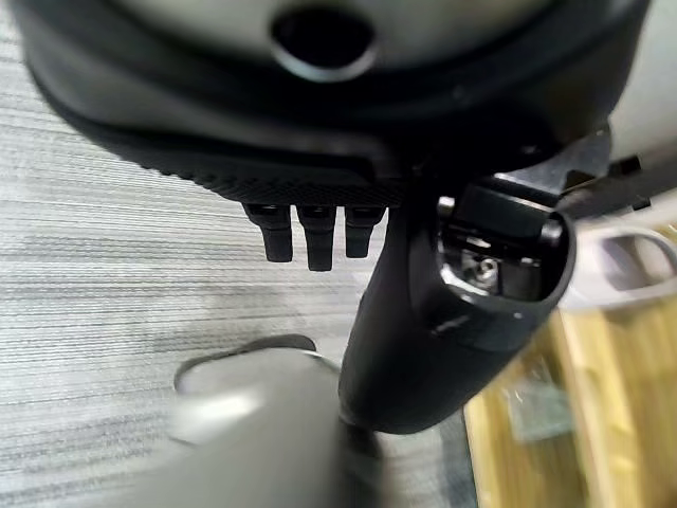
farther from lens, the spot at pixel 369,377 or the spot at pixel 606,340 = the spot at pixel 606,340
farther from lens, the spot at pixel 99,399 or the spot at pixel 586,400 = the spot at pixel 99,399
farther from lens, the spot at pixel 308,274 or the spot at pixel 383,401 = the spot at pixel 308,274
the spot at pixel 384,398 camera depth = 8.6 cm
spatial distance the spot at pixel 586,400 to the spot at pixel 99,399 = 56.5 cm
